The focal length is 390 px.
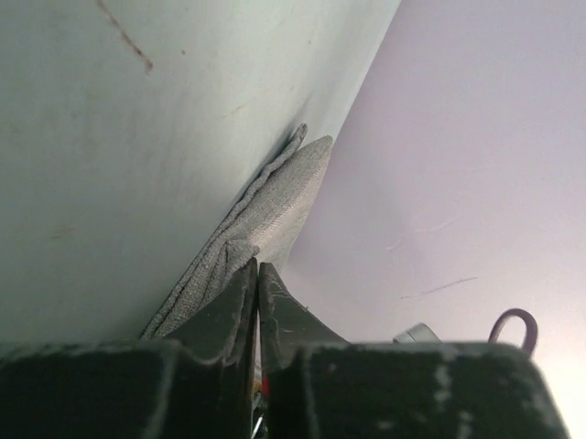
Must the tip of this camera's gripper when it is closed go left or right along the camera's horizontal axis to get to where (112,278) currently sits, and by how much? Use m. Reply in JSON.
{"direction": "left", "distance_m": 0.022}

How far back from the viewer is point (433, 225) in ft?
2.13

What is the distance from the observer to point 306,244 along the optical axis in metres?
0.74

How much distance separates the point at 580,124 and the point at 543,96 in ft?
0.19

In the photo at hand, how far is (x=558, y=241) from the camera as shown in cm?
60.5

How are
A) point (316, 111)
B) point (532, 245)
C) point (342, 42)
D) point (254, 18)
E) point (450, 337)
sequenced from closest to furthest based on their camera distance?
point (254, 18), point (342, 42), point (316, 111), point (532, 245), point (450, 337)

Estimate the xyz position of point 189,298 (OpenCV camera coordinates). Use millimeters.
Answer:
(-36, 27, 131)

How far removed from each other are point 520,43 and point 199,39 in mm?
564

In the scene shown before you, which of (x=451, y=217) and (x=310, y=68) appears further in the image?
(x=451, y=217)

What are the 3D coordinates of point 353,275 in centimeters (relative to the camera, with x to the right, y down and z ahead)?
(11.0, 10.4, 73.6)

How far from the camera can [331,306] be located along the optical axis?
0.79 meters

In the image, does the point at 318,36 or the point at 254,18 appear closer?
the point at 254,18

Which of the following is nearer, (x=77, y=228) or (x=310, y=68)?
(x=77, y=228)

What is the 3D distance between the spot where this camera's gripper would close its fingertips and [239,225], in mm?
18

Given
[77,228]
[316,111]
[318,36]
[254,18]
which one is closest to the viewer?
[77,228]

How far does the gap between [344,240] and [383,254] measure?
7.0 centimetres

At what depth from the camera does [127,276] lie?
8.5 cm

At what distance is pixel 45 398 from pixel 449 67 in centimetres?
59.9

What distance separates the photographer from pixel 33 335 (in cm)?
5.8

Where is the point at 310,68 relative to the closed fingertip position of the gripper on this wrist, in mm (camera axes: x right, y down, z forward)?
(22, -83, 21)

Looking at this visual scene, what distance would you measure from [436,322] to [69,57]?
76.7 centimetres

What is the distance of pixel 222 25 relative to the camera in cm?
7.0

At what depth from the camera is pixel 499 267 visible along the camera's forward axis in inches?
25.53

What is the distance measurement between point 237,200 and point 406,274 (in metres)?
0.60

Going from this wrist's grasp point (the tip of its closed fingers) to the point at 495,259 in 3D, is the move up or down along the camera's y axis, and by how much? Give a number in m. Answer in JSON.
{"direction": "down", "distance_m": 0.044}

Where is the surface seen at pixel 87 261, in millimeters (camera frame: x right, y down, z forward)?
(-35, 7, 64)

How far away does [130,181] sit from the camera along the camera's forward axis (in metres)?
0.07
